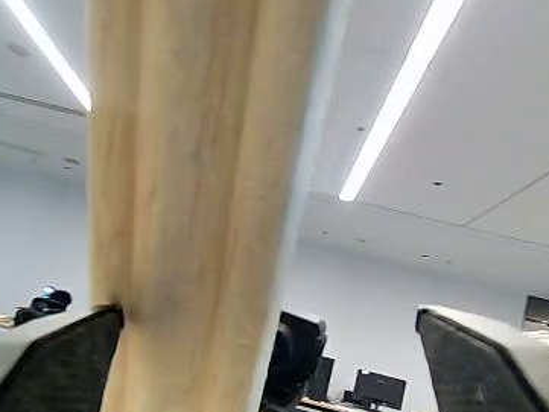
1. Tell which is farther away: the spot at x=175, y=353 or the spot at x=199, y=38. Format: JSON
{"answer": "spot at x=175, y=353"}
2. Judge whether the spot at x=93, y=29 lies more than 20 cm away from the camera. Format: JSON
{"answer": false}
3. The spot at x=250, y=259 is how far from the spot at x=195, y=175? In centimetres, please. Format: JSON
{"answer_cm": 2.1}
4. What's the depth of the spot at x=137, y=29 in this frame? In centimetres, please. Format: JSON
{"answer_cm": 8.4}
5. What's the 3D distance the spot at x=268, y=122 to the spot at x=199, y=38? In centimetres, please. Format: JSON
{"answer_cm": 1.7}
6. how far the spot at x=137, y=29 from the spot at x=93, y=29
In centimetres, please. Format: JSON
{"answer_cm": 1.5}
